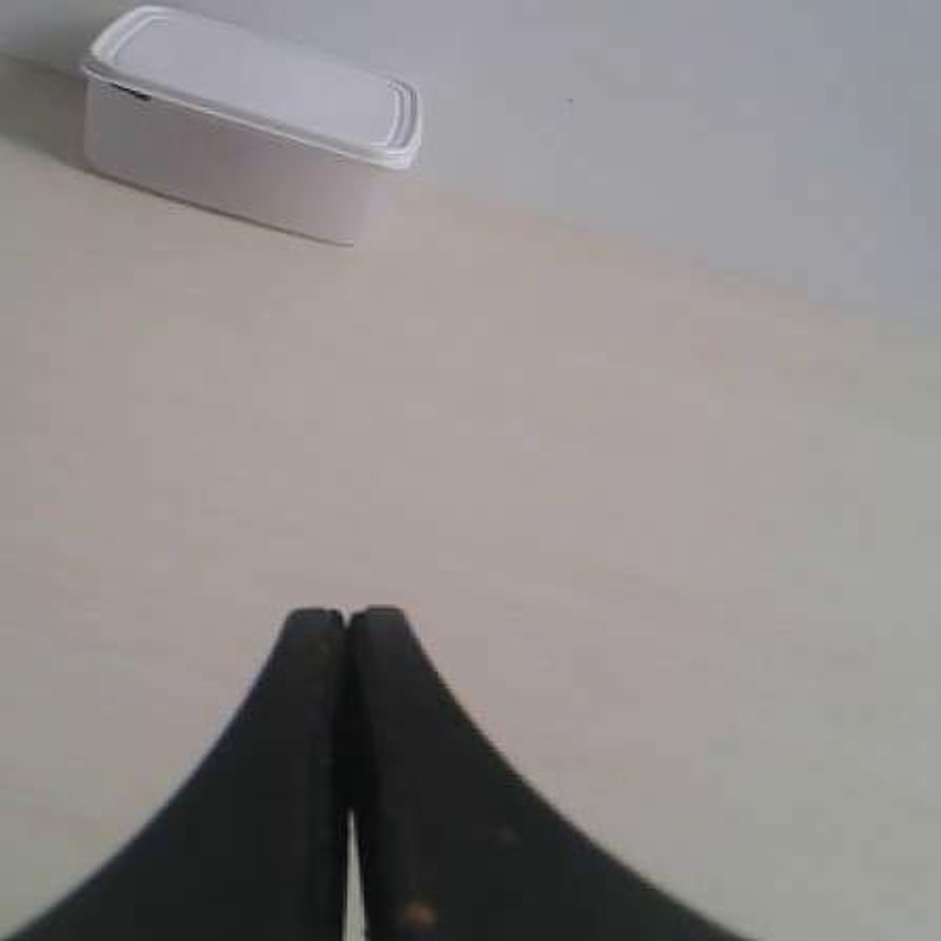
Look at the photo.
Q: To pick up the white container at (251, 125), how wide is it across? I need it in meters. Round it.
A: ~0.17 m
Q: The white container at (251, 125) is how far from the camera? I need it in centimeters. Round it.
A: ~55 cm
